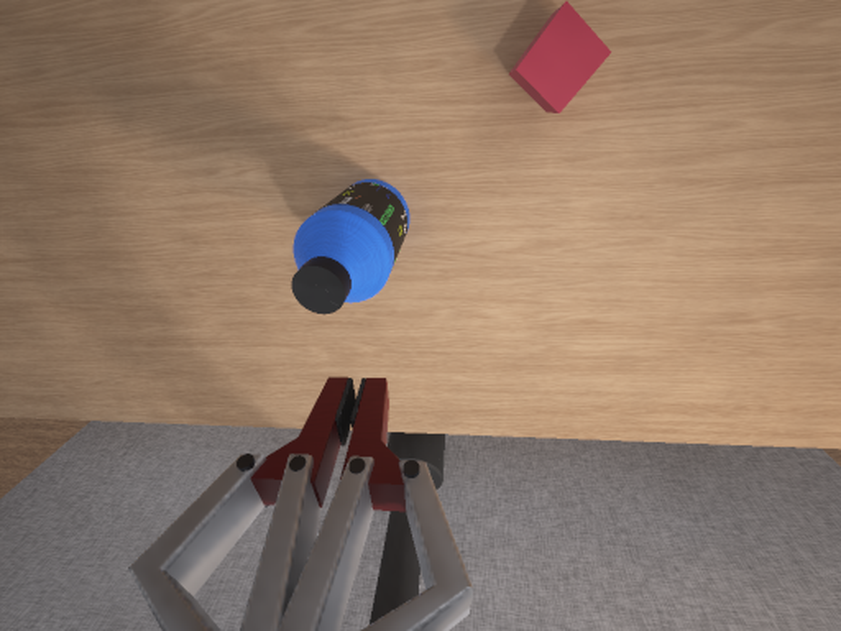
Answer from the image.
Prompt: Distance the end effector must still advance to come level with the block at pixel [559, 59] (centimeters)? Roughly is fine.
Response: 16

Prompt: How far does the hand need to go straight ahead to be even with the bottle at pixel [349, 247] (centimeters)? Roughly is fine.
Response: 9

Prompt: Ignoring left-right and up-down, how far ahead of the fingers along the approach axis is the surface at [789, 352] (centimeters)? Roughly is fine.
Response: 19

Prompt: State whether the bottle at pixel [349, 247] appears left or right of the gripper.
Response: left

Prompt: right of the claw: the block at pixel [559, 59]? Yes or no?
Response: Yes.

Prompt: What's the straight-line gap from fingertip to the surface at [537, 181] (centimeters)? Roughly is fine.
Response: 23

